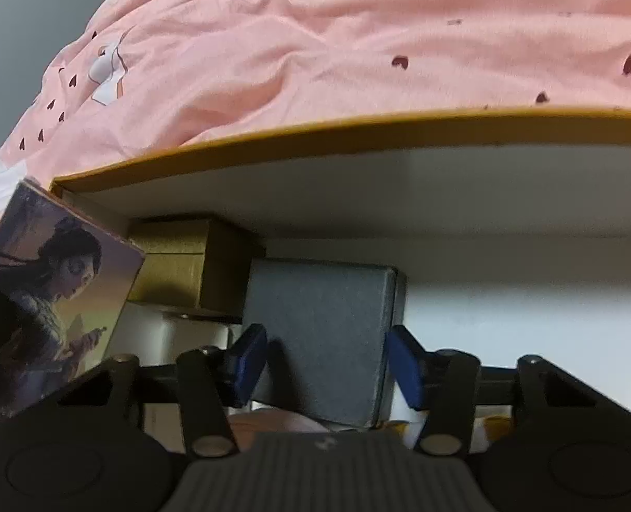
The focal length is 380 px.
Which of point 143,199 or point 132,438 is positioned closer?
point 132,438

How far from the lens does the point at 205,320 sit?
0.699ft

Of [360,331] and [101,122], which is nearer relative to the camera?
[360,331]

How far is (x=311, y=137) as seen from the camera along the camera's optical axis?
0.350 feet

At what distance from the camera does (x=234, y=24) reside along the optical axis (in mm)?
291

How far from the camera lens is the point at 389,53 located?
0.22m

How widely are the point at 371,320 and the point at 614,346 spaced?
12.3 centimetres

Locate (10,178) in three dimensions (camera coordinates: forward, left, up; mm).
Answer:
(332, 344, 83)

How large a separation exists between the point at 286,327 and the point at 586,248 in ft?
0.51

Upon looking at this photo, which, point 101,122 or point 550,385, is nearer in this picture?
point 550,385

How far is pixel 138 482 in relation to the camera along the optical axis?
0.154 feet

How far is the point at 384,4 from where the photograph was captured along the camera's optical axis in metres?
0.25

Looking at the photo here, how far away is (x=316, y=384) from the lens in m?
0.17

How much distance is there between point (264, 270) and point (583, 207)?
0.15 m

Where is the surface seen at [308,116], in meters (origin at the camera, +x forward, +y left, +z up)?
(0.219, 0.004, 0.082)

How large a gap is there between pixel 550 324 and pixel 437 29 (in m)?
0.19

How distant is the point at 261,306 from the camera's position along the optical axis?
0.19 meters

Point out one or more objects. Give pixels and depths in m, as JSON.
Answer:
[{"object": "gold box", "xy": [183, 266], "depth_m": 0.184}, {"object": "cardboard box", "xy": [386, 131], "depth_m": 0.099}, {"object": "grey box", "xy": [324, 333], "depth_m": 0.175}]
